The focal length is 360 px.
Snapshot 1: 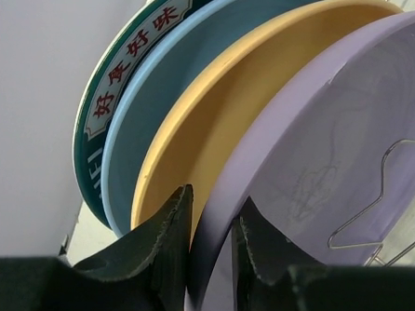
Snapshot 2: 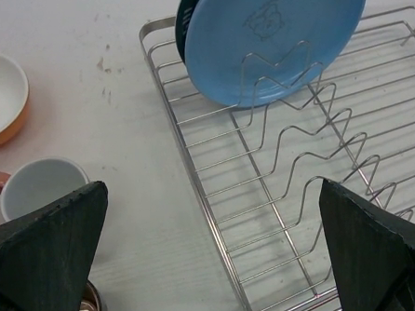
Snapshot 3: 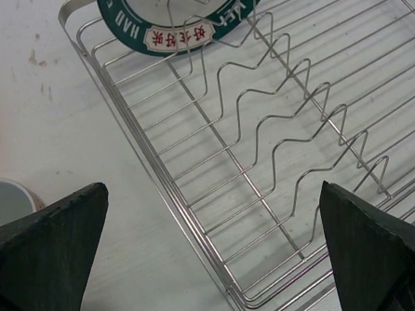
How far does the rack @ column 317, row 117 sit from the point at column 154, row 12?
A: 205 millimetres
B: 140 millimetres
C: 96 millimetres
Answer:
A
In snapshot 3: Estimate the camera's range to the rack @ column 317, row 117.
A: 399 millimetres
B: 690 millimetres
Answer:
A
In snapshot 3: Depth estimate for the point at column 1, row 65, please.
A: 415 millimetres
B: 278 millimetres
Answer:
A
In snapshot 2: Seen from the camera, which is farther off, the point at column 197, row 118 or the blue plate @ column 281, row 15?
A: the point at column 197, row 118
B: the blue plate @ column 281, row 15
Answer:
A
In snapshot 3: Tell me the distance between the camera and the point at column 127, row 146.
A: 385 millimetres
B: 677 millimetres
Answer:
A
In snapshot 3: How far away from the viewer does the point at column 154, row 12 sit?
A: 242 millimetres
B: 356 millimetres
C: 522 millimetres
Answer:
B
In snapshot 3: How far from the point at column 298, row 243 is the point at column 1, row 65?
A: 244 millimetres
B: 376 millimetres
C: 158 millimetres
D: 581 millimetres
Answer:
B
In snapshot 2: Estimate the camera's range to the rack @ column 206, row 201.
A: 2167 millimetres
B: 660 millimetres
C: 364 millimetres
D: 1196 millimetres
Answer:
C
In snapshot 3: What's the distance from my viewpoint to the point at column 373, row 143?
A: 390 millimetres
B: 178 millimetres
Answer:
A
